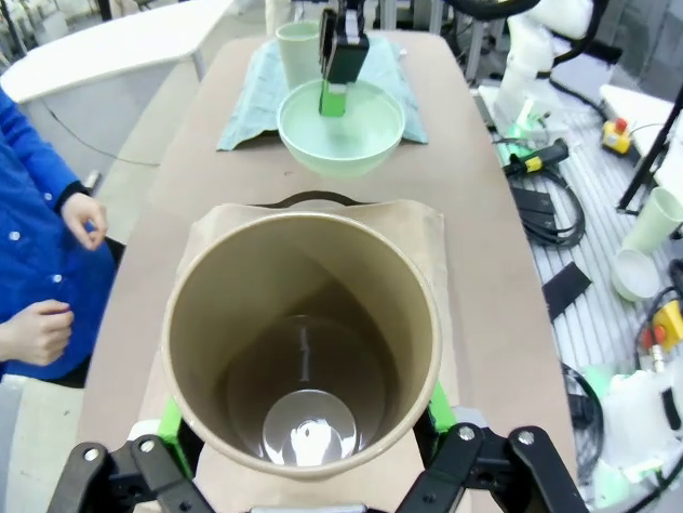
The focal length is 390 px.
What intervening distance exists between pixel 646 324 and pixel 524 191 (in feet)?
1.225

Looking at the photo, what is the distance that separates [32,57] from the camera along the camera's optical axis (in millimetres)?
1214

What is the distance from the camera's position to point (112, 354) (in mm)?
435

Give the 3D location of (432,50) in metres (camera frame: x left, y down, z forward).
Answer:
(-0.231, -0.519, 0.879)

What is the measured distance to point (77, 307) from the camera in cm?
56.3

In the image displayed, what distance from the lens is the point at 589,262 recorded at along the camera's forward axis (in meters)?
0.673

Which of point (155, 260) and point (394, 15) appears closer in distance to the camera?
point (155, 260)

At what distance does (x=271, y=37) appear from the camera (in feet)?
3.112

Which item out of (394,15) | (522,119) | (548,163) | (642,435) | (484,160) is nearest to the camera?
(642,435)

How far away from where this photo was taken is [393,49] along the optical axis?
832 mm

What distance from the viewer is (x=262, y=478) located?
34.9cm

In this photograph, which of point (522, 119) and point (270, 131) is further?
point (522, 119)

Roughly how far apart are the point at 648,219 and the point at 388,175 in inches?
20.49

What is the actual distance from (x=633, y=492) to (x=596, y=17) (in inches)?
35.46

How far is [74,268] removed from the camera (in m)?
0.549

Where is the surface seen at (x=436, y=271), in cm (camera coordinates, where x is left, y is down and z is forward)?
(-12.1, 1.8, 49.4)

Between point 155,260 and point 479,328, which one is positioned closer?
point 479,328

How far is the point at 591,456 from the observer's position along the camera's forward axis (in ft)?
1.425

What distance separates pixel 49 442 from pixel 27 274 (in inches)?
49.70

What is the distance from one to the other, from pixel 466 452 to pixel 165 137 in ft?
7.924

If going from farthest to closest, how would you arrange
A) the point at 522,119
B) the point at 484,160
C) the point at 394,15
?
the point at 394,15
the point at 522,119
the point at 484,160

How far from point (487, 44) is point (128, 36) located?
267.3cm

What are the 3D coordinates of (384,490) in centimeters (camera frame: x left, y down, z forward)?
(-4.3, 23.1, 33.9)
